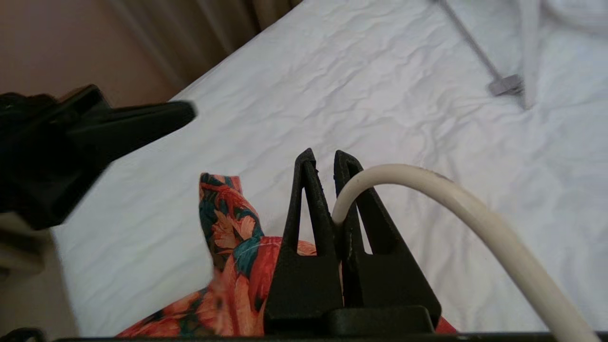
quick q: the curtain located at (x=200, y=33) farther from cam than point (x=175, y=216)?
Yes.
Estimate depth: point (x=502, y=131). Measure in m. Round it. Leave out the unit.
0.52
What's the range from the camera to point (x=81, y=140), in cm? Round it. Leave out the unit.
19
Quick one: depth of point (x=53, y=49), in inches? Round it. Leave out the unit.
46
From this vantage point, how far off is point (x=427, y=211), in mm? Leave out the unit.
478
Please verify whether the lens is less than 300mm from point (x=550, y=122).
No.
